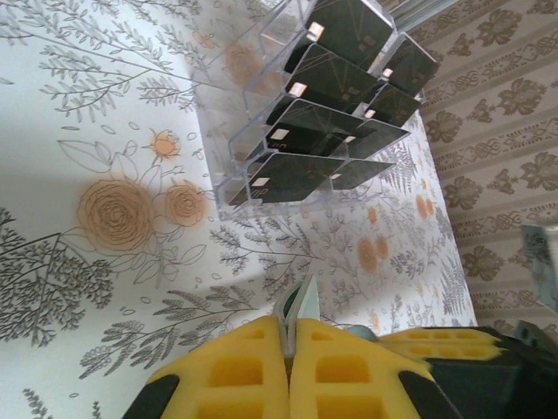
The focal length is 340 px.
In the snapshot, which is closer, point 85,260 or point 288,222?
point 85,260

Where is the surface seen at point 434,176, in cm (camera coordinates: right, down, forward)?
(28.1, -6.1, 62.4)

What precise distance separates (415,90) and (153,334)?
29.7 cm

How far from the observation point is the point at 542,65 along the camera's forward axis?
581mm

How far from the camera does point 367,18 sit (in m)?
0.21

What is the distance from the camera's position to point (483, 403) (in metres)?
0.14

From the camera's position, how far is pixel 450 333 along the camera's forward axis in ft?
0.60

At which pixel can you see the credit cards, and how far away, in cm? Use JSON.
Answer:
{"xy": [296, 175], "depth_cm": 24.4}

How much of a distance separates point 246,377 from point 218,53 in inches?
10.02

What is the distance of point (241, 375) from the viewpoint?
0.07 meters

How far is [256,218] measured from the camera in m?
0.25

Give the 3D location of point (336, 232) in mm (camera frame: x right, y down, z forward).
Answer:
(53, 22, 329)

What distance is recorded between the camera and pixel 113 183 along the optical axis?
7.05 inches

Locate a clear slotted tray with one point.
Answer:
[218, 166]

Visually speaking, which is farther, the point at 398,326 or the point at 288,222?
the point at 398,326

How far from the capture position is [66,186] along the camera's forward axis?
0.531 ft

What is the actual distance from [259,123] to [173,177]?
6.2 cm

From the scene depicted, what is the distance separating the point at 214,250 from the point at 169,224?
0.112 ft

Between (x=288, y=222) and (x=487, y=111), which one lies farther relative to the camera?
(x=487, y=111)
